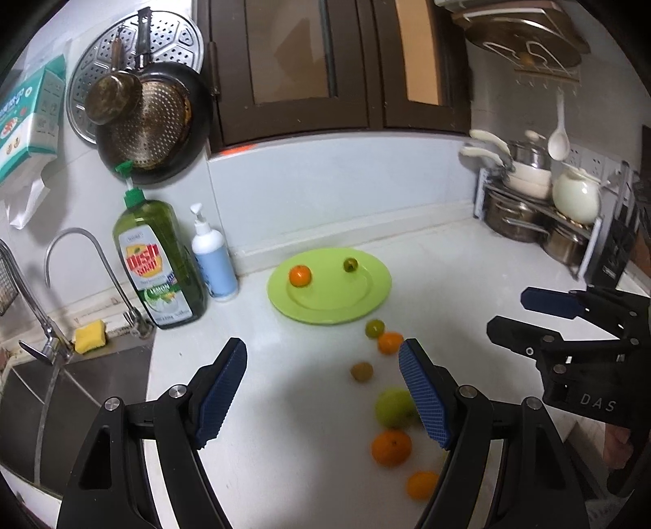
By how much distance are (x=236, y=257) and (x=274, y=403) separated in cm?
31.9

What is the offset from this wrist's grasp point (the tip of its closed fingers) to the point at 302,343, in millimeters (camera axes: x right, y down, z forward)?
(-28, 64, 226)

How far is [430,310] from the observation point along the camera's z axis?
385 mm

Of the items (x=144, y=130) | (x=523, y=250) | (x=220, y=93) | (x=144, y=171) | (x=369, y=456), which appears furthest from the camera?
(x=523, y=250)

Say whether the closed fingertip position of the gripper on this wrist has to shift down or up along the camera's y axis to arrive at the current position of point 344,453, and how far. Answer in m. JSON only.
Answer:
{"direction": "down", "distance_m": 0.154}

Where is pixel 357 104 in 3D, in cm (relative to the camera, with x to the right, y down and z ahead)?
(8.2, -40.1, 48.0)

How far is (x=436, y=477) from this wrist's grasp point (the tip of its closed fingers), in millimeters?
190

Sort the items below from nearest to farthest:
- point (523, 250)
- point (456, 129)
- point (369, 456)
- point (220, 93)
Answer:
point (369, 456)
point (220, 93)
point (523, 250)
point (456, 129)

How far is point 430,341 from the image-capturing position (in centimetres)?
33.2

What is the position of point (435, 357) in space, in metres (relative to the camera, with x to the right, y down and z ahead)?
(0.157, 0.112, 0.308)

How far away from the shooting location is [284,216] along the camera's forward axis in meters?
0.503

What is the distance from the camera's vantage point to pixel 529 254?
493mm

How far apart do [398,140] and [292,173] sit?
26.0 centimetres

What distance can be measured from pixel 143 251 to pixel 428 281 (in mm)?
495

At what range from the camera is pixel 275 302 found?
0.406 m

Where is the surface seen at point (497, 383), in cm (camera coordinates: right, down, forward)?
(23.6, 14.3, 25.2)

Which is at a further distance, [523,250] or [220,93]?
[523,250]

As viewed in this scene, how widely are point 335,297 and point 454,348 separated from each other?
0.703 feet

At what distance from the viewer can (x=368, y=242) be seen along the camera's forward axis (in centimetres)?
59.2

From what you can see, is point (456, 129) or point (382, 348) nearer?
point (382, 348)

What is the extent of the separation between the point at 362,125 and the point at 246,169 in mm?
298

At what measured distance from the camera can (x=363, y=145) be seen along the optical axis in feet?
1.557

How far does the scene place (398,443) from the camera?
7.53 inches

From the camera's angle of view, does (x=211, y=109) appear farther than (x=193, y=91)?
Yes

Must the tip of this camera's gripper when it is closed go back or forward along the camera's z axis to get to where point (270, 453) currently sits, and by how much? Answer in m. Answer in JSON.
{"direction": "forward", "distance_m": 0.090}

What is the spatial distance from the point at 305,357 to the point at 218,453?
0.585 feet

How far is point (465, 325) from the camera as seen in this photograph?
1.135 ft
